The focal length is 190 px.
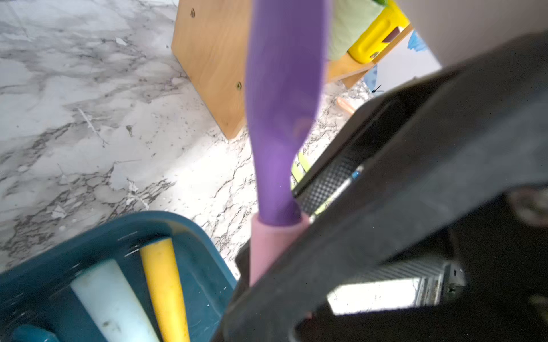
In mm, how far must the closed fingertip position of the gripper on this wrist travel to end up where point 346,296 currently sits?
241

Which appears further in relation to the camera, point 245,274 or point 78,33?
point 78,33

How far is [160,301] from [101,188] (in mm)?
116

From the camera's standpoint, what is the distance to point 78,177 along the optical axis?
18.0cm

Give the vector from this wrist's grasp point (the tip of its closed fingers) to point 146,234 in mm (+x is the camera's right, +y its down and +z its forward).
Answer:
(-110, -3, 68)

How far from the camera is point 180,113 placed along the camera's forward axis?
249 millimetres

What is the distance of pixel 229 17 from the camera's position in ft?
0.618

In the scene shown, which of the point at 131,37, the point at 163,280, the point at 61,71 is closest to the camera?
the point at 163,280

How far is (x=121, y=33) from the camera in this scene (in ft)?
0.810

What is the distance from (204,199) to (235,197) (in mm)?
39

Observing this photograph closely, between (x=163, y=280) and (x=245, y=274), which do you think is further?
(x=163, y=280)

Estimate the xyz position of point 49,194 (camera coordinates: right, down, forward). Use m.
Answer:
(-0.198, 0.016, 0.167)

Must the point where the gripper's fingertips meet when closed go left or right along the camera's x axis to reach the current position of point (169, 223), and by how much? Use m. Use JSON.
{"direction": "left", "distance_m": 0.084}

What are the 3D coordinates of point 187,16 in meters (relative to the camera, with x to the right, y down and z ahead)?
(-0.105, -0.174, 0.226)

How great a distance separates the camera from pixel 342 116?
43.1 cm

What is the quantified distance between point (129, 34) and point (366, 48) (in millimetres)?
369

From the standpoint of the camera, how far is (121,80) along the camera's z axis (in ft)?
0.744

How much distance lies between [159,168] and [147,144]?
30mm

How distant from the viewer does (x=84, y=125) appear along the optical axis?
195 mm

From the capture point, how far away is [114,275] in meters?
0.140

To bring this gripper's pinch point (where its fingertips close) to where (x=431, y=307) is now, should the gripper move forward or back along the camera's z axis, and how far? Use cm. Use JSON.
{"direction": "back", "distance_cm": 5.6}

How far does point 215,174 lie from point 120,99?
0.132 meters

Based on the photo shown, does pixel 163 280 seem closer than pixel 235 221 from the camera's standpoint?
Yes

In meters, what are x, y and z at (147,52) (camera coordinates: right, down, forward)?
(-0.171, -0.152, 0.255)

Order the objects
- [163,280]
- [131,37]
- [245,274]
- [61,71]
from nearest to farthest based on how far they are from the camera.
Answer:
[245,274], [163,280], [61,71], [131,37]

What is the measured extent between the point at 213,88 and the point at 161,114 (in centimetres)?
7.0

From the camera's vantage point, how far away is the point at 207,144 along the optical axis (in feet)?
0.829
